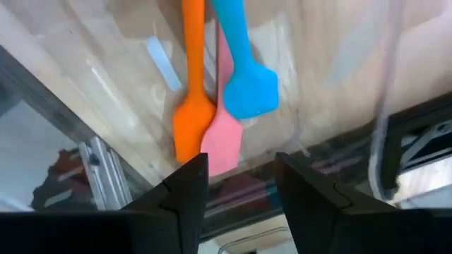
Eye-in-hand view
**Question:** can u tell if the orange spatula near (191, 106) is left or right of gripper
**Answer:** The orange spatula near (191, 106)? left.

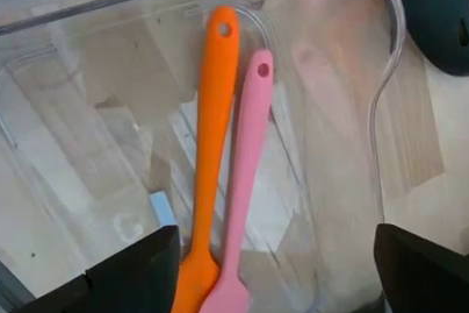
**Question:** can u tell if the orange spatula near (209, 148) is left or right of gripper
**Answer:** The orange spatula near (209, 148)? left.

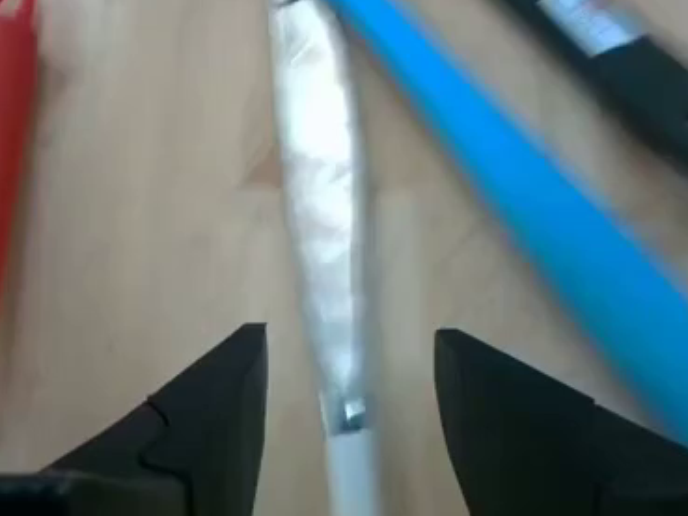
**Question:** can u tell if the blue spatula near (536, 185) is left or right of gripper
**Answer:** The blue spatula near (536, 185)? right.

